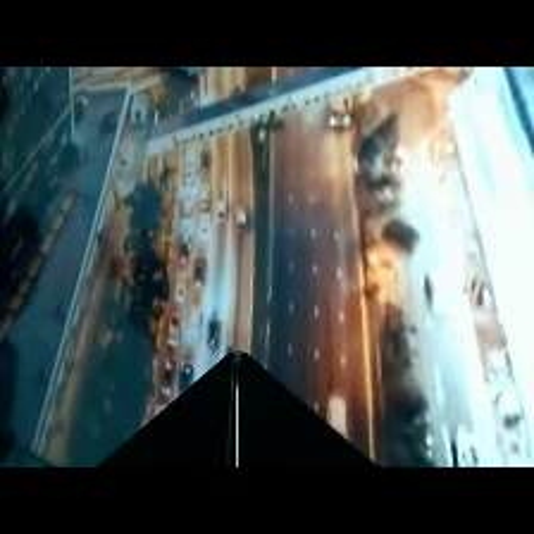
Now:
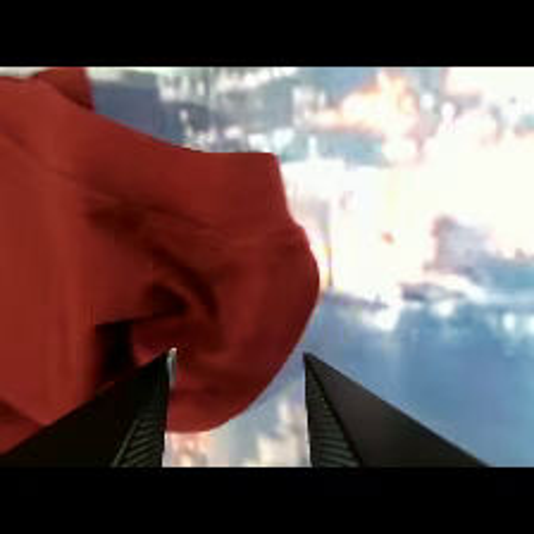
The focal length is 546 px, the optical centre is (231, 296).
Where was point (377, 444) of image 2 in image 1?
on the gripper
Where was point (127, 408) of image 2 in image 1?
on the gripper
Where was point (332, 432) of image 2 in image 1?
on the gripper
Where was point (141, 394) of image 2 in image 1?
on the gripper
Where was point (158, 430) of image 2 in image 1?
on the gripper
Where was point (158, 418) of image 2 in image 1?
on the gripper
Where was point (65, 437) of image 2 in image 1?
on the gripper
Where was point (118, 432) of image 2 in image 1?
on the gripper
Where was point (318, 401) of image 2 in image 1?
on the gripper
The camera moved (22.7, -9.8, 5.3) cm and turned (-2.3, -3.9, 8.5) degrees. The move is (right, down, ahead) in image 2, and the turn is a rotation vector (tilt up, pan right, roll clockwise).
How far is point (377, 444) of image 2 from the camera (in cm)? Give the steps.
Match in image 1: it moves with the camera, so can't triangulate
Depth by eye ≈ 13.2 cm
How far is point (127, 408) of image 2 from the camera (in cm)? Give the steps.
Match in image 1: it moves with the camera, so can't triangulate
Depth by eye ≈ 15.0 cm
